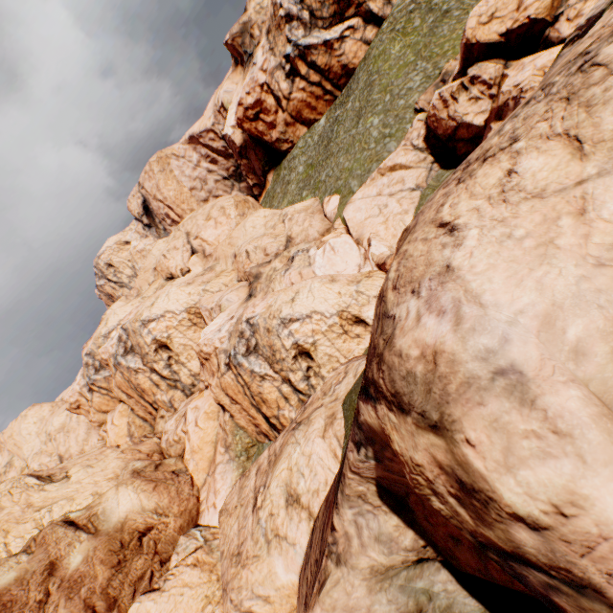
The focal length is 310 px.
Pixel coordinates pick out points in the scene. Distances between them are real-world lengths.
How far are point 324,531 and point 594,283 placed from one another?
11.6ft

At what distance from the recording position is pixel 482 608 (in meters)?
2.43

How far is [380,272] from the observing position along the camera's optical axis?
2344 cm

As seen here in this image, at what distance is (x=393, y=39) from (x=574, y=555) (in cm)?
4851

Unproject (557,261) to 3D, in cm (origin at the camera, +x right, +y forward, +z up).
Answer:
(104, 126, 19)

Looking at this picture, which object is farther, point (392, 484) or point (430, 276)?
point (392, 484)

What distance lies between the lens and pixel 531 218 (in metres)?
1.59

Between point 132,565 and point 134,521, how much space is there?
10.1 feet

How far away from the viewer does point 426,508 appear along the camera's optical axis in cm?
217

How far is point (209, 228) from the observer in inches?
2101

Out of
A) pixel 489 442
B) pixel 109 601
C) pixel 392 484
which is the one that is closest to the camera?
pixel 489 442

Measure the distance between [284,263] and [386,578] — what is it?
28.0 meters

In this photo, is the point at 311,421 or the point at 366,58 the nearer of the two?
the point at 311,421

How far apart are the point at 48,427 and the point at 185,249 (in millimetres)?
42694

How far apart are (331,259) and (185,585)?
24513 millimetres

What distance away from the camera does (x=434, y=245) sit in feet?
7.22

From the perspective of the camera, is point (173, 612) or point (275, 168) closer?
point (173, 612)

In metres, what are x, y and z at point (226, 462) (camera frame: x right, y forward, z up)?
(-6.86, 26.30, -13.35)

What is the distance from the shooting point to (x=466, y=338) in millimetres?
1060

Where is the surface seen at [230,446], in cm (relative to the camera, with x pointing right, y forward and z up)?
(-653, 2630, -1204)

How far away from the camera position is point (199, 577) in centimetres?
1994

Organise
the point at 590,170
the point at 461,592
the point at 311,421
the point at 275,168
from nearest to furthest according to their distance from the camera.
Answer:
the point at 590,170, the point at 461,592, the point at 311,421, the point at 275,168

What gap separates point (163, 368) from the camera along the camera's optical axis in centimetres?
3975
